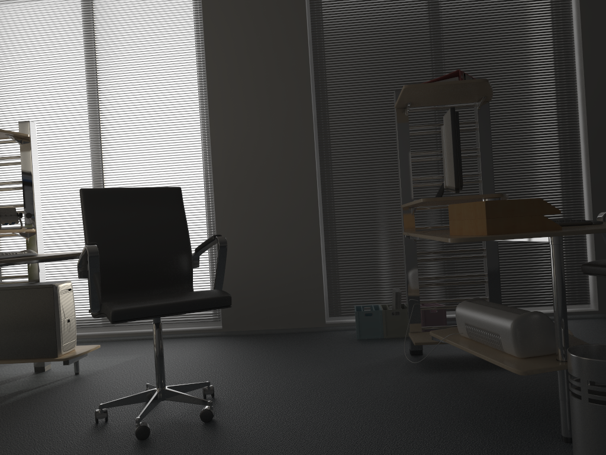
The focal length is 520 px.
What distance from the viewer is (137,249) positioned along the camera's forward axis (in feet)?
8.15

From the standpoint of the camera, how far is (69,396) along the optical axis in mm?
2720

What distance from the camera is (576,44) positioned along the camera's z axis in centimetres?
393

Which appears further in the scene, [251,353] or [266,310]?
[266,310]

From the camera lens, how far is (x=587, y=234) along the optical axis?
3.94 metres

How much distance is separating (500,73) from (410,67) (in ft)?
2.22

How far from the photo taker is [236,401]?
2460 mm

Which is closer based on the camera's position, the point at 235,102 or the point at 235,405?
the point at 235,405

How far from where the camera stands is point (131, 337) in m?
4.09

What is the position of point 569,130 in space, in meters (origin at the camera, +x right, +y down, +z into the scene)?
(1.98, -0.72, 3.91)

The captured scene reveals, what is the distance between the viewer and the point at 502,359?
1884 mm

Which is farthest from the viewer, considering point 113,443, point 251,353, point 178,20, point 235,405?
point 178,20

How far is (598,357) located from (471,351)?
0.47 m

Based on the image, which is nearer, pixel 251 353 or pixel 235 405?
pixel 235 405

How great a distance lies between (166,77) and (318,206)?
5.16 feet

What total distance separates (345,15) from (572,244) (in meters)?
2.44

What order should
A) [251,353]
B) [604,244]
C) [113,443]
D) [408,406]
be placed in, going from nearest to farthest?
[113,443]
[408,406]
[251,353]
[604,244]

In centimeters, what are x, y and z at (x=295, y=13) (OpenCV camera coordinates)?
(-6, -162, 399)

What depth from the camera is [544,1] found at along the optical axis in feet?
12.9

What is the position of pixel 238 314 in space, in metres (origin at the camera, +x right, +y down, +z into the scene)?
(-0.50, 0.67, 4.04)

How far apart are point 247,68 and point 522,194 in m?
2.29

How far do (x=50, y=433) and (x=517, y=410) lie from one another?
6.36 feet

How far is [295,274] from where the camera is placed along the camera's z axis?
4.01 metres
